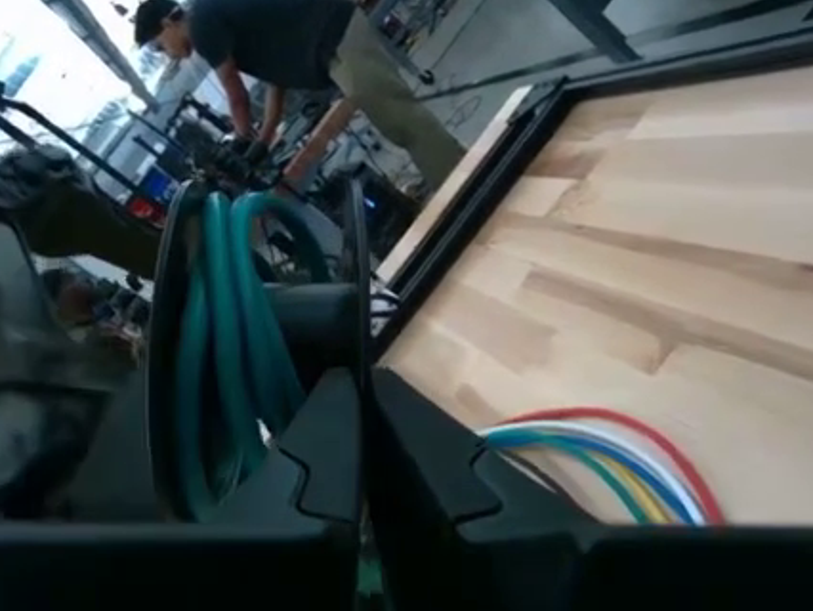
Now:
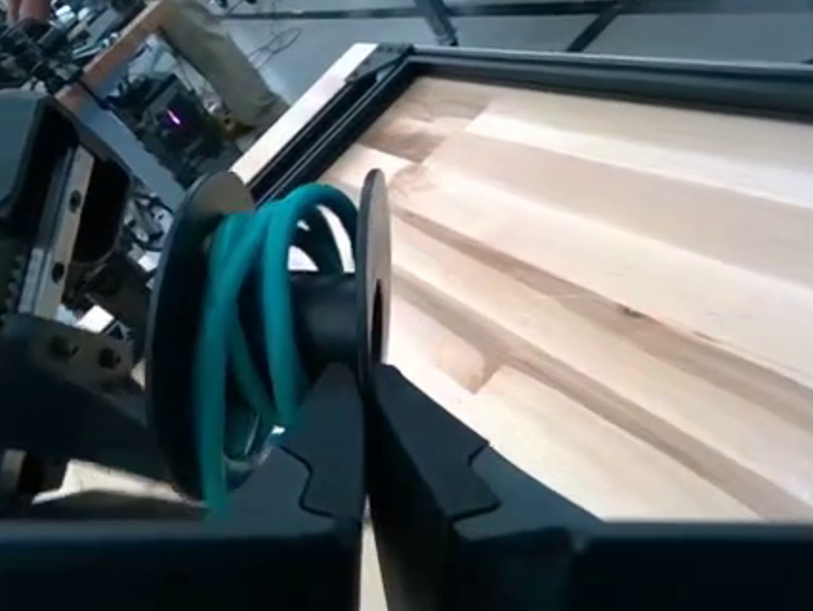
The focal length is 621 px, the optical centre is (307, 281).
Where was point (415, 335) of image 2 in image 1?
[587, 331]
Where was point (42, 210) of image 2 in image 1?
moved
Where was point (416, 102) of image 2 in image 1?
[577, 125]
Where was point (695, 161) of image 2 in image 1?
out of view
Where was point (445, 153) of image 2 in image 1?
[608, 164]
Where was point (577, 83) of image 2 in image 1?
[735, 65]
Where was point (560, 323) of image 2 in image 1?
[735, 293]
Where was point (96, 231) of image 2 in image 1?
moved
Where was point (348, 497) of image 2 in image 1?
on the gripper
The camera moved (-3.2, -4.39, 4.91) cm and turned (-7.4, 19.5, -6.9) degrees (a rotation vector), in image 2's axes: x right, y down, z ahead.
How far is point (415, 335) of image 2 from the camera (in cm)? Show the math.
Same point in image 1: (587, 331)
Lens distortion: small
With the camera's turn undone = (587, 331) rotated by (7.4, -19.5, 6.9) degrees = (356, 268)
Parallax in y = 268 − 335 = -67 px
Pixels from centre = 268 − 281 = -13 px
Depth = (focal length × move down − pixels from centre × move ahead) ÷ parallax = (621 × (-4.39) − (-13) × 4.91) ÷ (-67) = (-2726.19 − (-63.83)) ÷ (-67) = -2662.36 ÷ (-67) = 39.7 cm
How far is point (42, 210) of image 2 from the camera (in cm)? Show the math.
Same point in image 1: it moved, so can't triangulate
Estimated depth ≈ 16.4 cm
